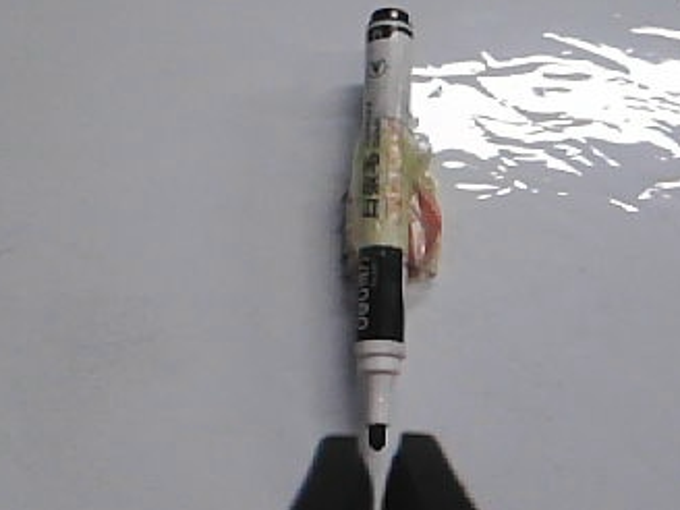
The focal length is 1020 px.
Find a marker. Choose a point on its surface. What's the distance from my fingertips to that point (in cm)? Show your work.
Where the fingertips would meet: at (372, 508), depth ≈ 11.6 cm
Marker: at (378, 195), depth ≈ 29.8 cm
Ahead = object depth − fingertip depth = 29.8 − 11.6 = 18.2 cm
Right of the fingertips ≈ 0.1 cm
Down from the fingertips ≈ -3.9 cm
Total distance = √(ahead² + right² + down²) = √(18.2² + 0.1² + (-3.9)²) = 18.6 cm
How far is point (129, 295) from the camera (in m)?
0.311
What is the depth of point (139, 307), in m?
0.310
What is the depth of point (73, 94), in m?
0.338
